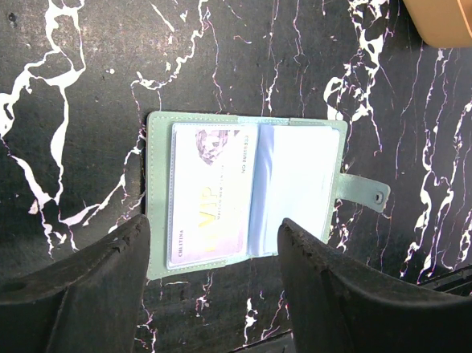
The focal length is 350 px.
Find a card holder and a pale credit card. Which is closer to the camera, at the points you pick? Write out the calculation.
Card holder: at (353, 188), depth ≈ 28.6 cm
Pale credit card: at (213, 148), depth ≈ 21.6 cm
Comparison: 21.6 < 28.6
Closer: pale credit card
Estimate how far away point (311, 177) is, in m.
0.26
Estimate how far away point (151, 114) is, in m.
0.20
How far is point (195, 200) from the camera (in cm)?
21.8
